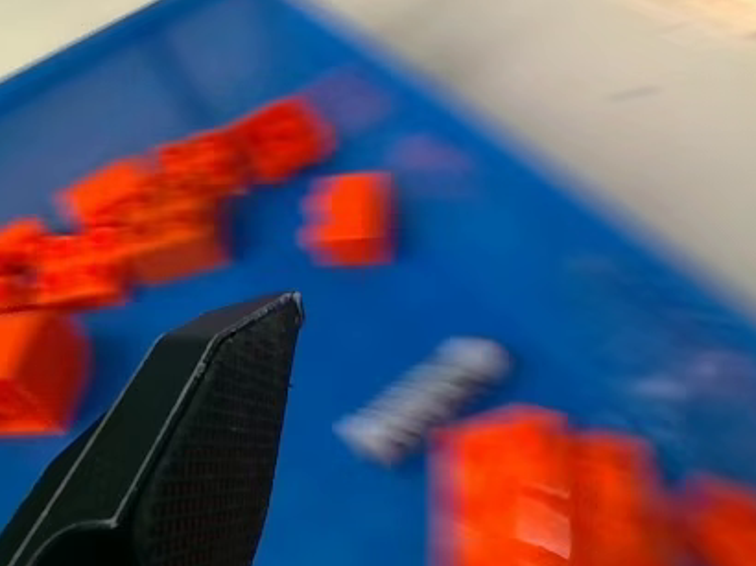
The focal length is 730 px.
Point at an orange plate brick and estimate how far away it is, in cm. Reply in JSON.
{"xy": [4, 375], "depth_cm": 22.1}
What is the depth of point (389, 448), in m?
0.209
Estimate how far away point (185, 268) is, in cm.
27.0
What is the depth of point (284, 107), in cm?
30.5
